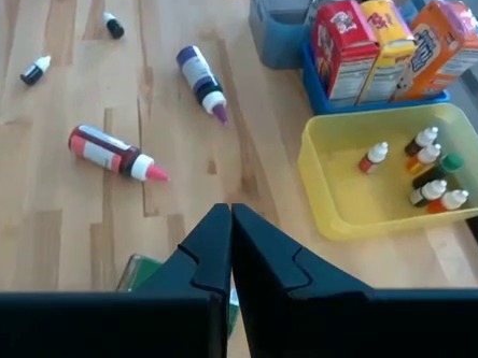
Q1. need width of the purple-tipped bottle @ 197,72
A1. 33 mm

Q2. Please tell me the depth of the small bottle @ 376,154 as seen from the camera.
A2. 386 mm

